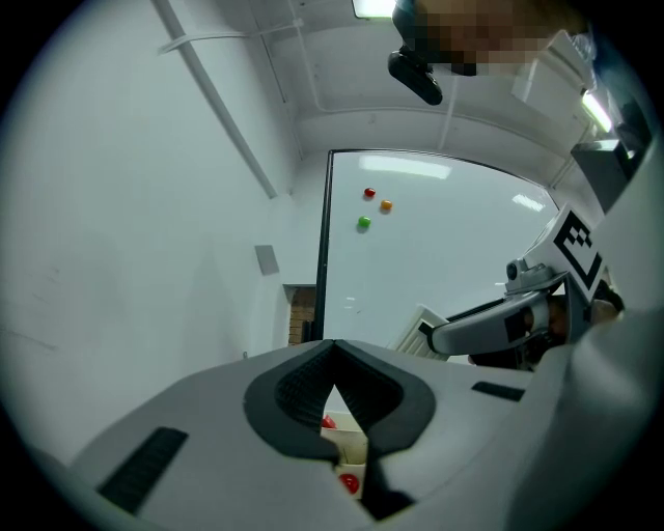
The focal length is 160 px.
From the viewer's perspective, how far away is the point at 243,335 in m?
0.833

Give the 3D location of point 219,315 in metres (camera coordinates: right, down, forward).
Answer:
(-0.578, 0.259, 0.682)

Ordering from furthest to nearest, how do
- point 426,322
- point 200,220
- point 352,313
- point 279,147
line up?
1. point 279,147
2. point 200,220
3. point 352,313
4. point 426,322

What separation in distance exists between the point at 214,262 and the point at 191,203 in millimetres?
303

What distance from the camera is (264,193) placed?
43.09 inches

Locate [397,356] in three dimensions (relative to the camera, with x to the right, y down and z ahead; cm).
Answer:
(3.5, 4.8, 7.2)

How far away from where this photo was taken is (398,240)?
328mm

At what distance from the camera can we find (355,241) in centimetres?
33.8

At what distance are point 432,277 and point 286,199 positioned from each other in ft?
3.932

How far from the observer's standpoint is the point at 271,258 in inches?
39.80

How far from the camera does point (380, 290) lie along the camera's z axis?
0.956 feet

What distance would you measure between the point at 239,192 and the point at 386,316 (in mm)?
1037

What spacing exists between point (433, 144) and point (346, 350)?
231.3 centimetres

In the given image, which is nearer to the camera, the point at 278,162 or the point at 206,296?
the point at 206,296

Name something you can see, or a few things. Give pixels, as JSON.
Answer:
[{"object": "box", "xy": [352, 443]}]

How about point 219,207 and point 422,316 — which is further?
point 219,207

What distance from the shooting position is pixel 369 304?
0.284m

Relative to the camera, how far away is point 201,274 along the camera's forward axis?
60.4 cm
